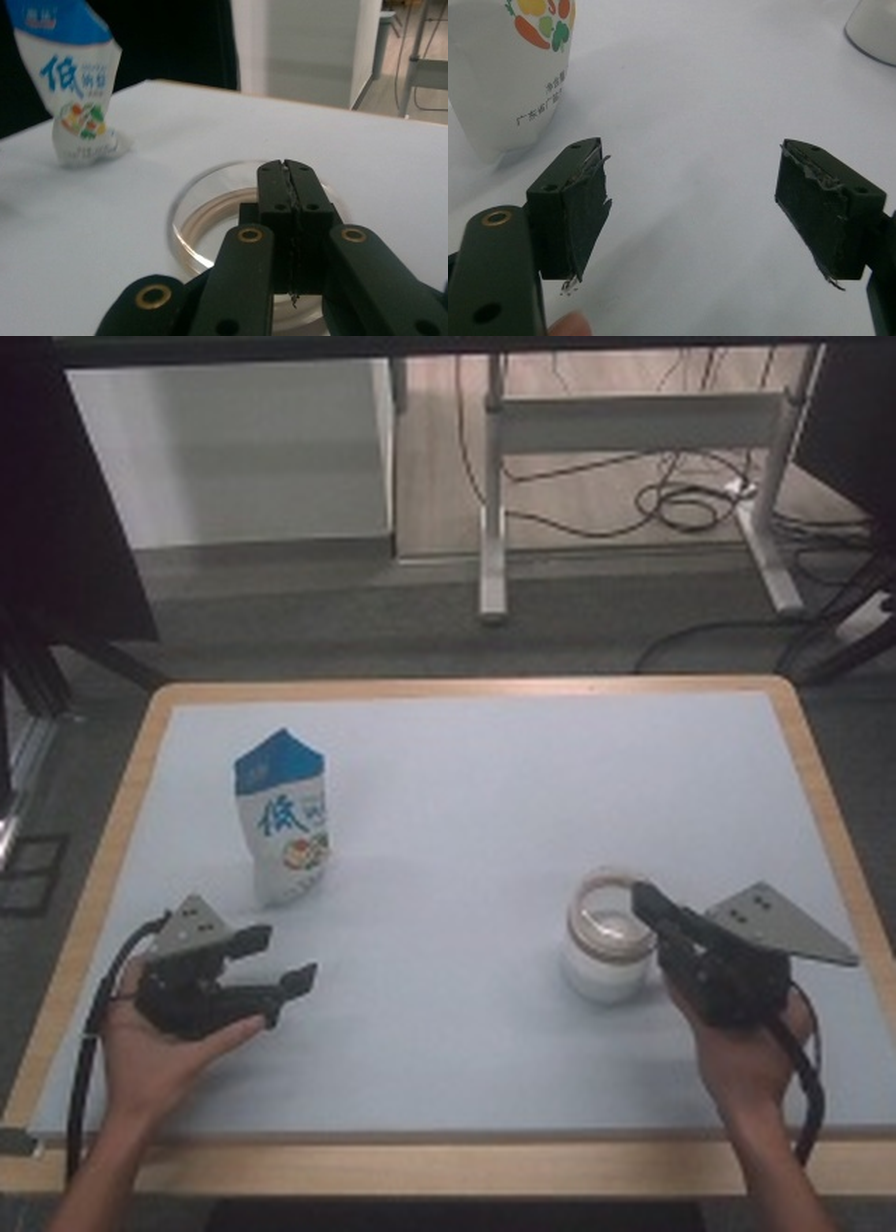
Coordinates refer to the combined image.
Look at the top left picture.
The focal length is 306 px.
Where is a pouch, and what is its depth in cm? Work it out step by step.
Position in the image: (76, 84)
Endpoints: (36, 88), (119, 57)
Span in pixels = sqrt((119 - 36)^2 + (88 - 57)^2) = 89 px
Physical span ≈ 9.3 cm
Depth = focal length * physical span / span in pixels = 306 * 9.3 / 89 = 32.0 cm
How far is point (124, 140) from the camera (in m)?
0.38
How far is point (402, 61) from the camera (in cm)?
259.2
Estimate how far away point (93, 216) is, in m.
0.29
